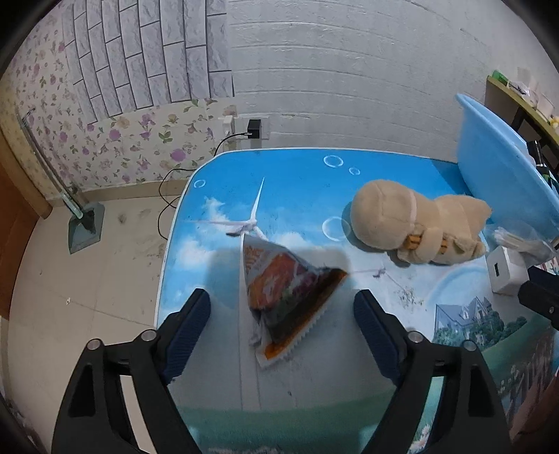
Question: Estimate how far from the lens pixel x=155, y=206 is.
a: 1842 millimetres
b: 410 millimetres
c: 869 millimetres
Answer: c: 869 millimetres

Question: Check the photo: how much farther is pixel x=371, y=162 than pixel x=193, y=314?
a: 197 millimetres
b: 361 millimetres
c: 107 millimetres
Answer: c: 107 millimetres

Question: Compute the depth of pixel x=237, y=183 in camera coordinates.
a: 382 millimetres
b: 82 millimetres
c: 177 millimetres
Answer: c: 177 millimetres

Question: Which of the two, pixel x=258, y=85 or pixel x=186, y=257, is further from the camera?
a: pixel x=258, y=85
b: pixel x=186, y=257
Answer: a: pixel x=258, y=85

